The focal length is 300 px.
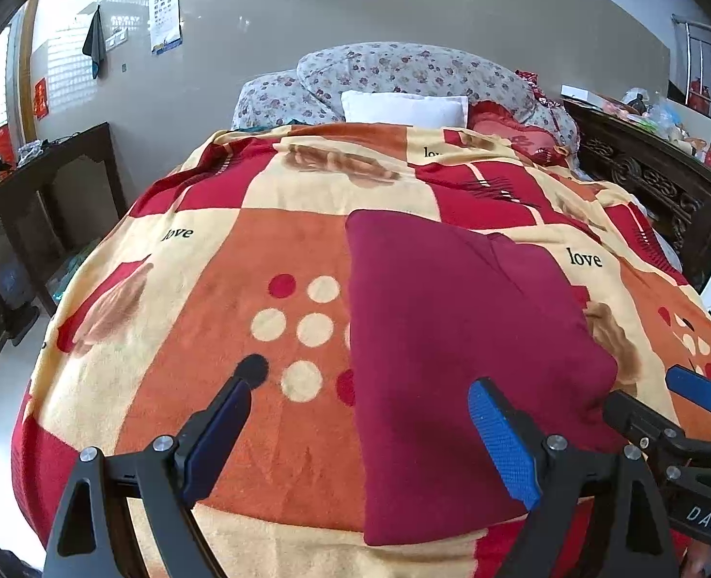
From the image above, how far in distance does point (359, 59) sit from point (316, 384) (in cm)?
103.7

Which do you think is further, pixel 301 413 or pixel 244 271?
pixel 244 271

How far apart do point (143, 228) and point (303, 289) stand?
0.999 ft

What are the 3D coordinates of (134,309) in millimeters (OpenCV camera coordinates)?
(-222, 19, 240)

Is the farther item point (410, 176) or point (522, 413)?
point (410, 176)

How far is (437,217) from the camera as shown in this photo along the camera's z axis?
1.154 feet

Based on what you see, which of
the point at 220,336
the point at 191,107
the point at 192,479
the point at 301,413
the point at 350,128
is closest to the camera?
the point at 192,479

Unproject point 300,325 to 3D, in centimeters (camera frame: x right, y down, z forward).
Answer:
(-4.8, 3.2, 25.7)

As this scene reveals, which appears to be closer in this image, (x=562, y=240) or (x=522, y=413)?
(x=522, y=413)

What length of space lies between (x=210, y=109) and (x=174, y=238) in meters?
1.19

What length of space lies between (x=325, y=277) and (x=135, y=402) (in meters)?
0.22

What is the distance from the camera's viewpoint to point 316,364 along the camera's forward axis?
229mm

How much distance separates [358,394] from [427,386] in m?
0.04

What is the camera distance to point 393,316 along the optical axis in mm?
186

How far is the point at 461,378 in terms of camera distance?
158 millimetres

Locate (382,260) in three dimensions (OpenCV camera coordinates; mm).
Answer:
(20, -21, 222)

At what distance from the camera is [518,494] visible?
58mm

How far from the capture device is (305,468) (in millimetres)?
166

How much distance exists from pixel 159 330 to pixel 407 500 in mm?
245

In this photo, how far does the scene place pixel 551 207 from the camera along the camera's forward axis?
1.434 feet

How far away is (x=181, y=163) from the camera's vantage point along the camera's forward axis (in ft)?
4.12

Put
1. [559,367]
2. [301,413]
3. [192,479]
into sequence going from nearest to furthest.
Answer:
[192,479]
[559,367]
[301,413]

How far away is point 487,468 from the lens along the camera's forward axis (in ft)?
0.40
